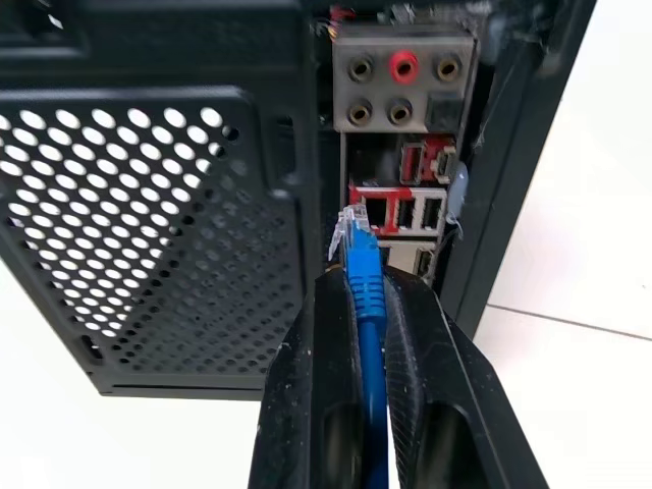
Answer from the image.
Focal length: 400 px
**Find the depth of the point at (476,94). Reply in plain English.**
About 112 millimetres from the camera.

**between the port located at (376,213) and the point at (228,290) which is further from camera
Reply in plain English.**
Farther: the point at (228,290)

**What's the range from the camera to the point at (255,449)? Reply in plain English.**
Depth: 55 millimetres.

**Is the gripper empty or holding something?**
Holding something

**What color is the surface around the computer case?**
White

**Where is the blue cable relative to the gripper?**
The blue cable is between the gripper's two black fingers.

